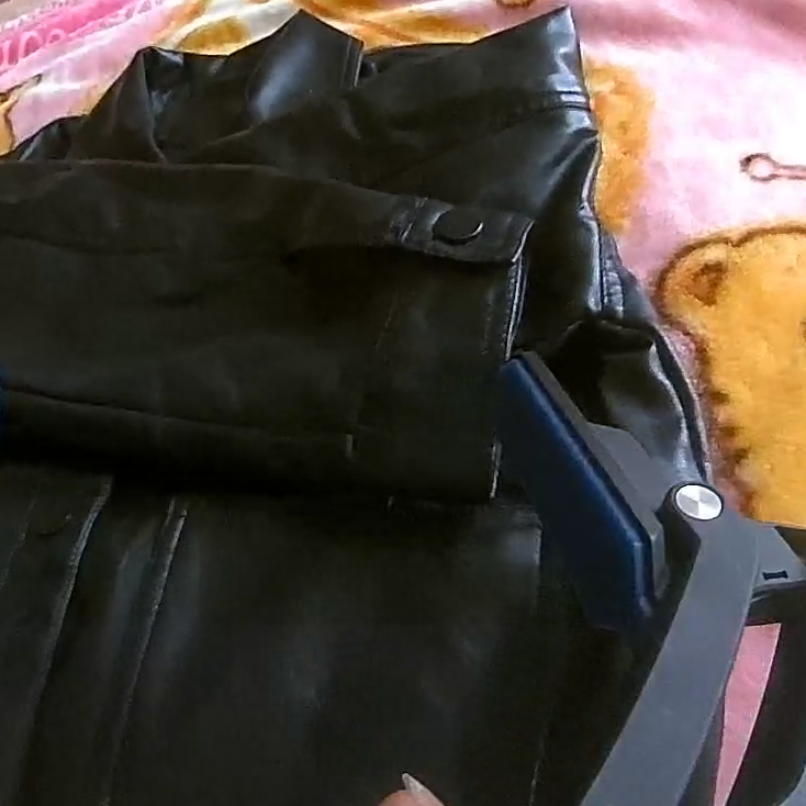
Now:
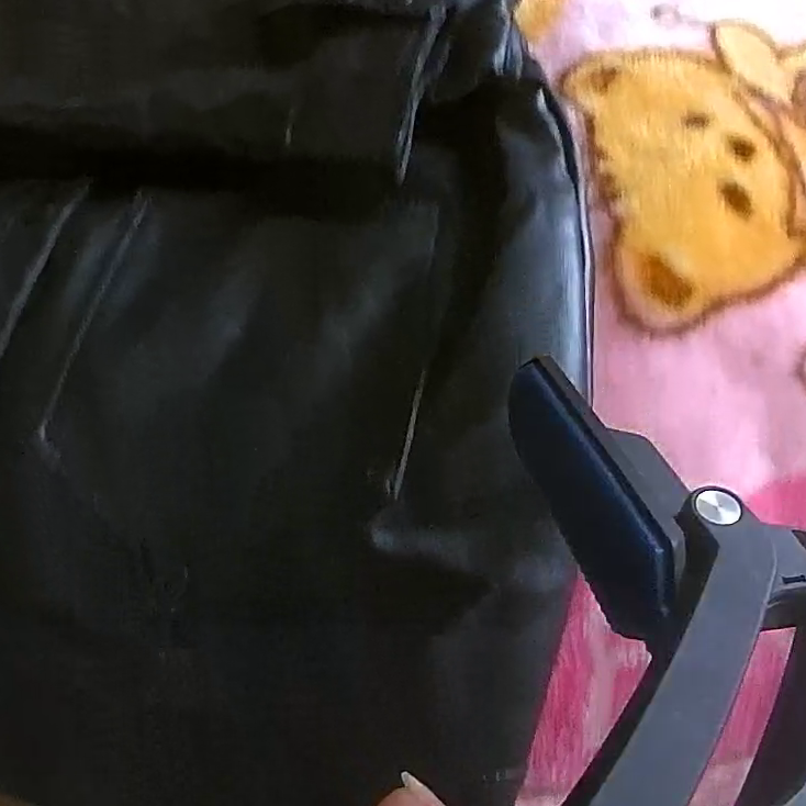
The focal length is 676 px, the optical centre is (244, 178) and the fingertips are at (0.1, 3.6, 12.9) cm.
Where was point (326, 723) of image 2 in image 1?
out of view
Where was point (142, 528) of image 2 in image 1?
out of view
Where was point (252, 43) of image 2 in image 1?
[281, 290]
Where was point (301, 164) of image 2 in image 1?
[370, 488]
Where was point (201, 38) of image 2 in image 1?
[216, 279]
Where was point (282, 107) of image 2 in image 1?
[337, 406]
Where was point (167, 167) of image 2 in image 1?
[198, 475]
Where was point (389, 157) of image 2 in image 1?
[482, 483]
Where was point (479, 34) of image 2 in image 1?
[565, 257]
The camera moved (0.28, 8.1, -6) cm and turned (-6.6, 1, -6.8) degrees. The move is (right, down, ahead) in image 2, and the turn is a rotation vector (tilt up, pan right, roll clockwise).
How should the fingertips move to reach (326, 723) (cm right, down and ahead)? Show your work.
Same point in image 1: out of view, so can't triangulate
Depth ≈ 13.2 cm
Right of the camera ≈ 2.1 cm
Down from the camera ≈ 14.2 cm
From the fingertips = (right, down, depth) - fingertips = (2.1, 14.2, 13.2) - (0.1, 3.6, 12.9) = (2.0, 10.6, 0.3) cm
Is that point where the fingertips would close? no
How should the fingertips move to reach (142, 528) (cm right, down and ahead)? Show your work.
Same point in image 1: out of view, so can't triangulate
Depth ≈ 18.4 cm
Right of the camera ≈ -3.1 cm
Down from the camera ≈ 10.7 cm
From the fingertips = (right, down, depth) - fingertips = (-3.1, 10.7, 18.4) - (0.1, 3.6, 12.9) = (-3.2, 7.1, 5.5) cm
Is that point where the fingertips would close? no
